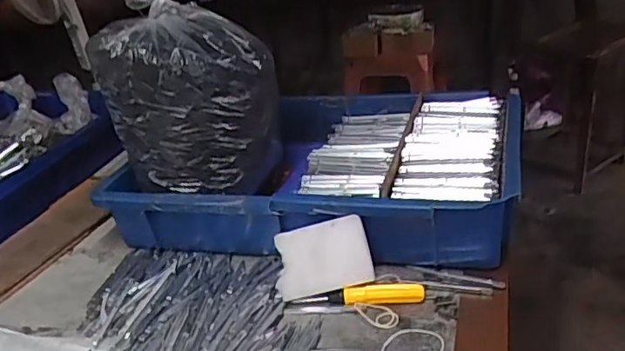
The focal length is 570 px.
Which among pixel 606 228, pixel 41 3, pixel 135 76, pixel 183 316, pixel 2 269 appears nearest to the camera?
pixel 183 316

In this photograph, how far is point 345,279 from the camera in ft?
1.631

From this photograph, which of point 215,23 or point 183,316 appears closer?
point 183,316

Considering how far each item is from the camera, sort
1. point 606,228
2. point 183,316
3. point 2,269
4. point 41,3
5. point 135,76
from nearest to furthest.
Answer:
point 183,316, point 135,76, point 2,269, point 606,228, point 41,3

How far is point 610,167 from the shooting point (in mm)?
1593

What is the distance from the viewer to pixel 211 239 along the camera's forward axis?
1.905 ft

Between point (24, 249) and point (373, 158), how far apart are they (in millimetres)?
390

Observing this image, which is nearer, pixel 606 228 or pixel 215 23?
pixel 215 23

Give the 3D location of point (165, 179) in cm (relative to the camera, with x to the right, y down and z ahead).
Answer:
(-14.8, 0.4, 57.8)

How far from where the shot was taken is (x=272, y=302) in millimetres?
502

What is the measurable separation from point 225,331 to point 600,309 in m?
1.070

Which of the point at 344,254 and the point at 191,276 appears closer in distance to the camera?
the point at 344,254

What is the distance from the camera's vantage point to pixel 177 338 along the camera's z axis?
457 millimetres

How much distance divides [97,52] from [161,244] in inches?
8.13

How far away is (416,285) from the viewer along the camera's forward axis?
19.37 inches

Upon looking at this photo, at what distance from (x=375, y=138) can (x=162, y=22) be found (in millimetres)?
270

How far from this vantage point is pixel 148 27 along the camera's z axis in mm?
556

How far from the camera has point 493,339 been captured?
43.7 cm

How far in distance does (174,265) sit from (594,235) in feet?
4.101

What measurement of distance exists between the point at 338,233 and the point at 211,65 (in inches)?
7.83

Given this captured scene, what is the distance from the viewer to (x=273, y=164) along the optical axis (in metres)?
0.664

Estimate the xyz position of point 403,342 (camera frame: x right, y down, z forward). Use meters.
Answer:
(0.071, 0.131, 0.447)

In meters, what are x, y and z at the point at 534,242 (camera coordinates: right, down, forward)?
(0.567, 0.172, 1.456)
